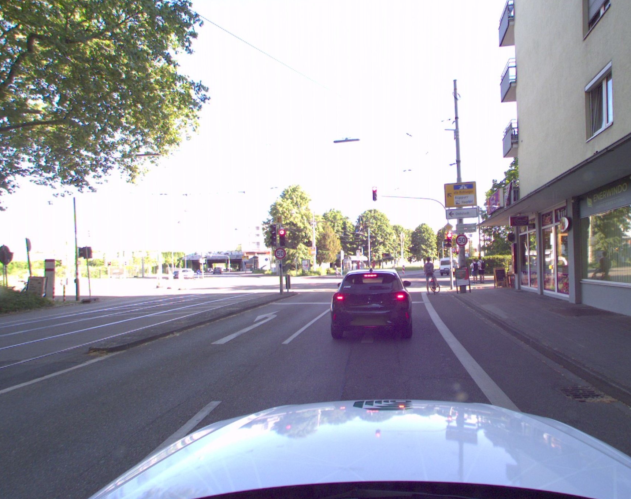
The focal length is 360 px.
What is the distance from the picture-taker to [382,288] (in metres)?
7.04

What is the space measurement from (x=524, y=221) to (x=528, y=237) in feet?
5.56

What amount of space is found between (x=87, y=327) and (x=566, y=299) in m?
14.0

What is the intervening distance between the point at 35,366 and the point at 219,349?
2.60m

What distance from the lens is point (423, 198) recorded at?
2003 centimetres

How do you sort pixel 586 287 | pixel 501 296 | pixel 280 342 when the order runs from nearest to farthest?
pixel 280 342 < pixel 586 287 < pixel 501 296

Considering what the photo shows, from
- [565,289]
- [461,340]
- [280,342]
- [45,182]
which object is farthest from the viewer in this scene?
[45,182]

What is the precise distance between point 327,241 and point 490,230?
31.6 meters

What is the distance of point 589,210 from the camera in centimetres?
865

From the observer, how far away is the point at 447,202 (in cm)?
1679

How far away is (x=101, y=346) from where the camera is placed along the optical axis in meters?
7.22

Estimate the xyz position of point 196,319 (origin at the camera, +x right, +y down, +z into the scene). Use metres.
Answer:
(-3.09, 1.88, 10.24)

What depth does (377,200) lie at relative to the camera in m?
20.7

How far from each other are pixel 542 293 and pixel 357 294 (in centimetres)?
932

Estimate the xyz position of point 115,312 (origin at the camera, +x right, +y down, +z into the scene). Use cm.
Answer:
(-708, 230, 1442)

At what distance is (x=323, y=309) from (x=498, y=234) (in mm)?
32383

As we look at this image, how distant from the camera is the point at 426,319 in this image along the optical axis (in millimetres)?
9375

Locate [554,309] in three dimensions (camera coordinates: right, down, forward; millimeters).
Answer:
(6392, 1560, 8455)

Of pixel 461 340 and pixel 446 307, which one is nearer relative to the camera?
pixel 461 340

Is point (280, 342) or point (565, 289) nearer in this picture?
point (280, 342)

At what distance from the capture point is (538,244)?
40.6 ft

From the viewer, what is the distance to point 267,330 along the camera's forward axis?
8.60 m

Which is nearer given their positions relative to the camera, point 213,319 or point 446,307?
point 213,319
